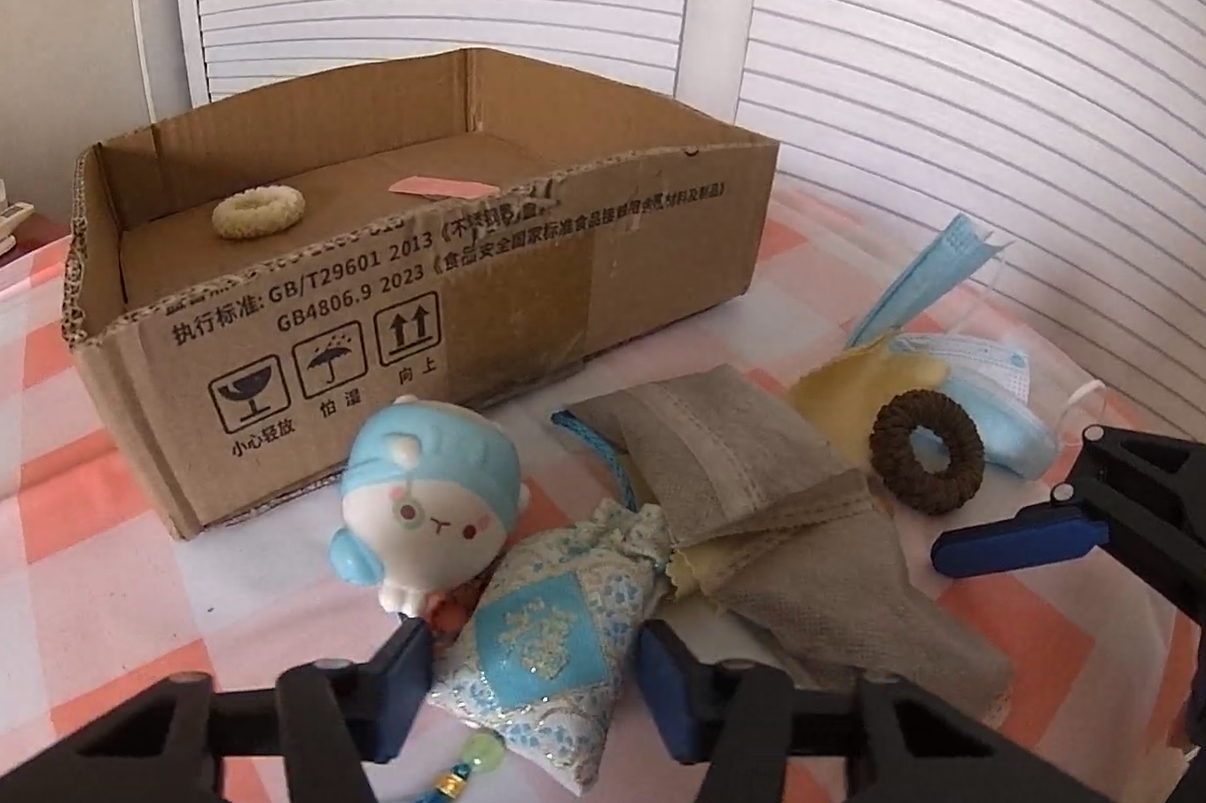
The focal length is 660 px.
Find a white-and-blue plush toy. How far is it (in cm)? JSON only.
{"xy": [434, 492], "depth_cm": 15.1}
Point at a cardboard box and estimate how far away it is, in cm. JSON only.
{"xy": [236, 368], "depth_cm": 15.5}
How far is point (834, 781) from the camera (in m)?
0.138
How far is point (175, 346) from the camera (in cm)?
14.0
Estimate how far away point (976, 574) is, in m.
0.175
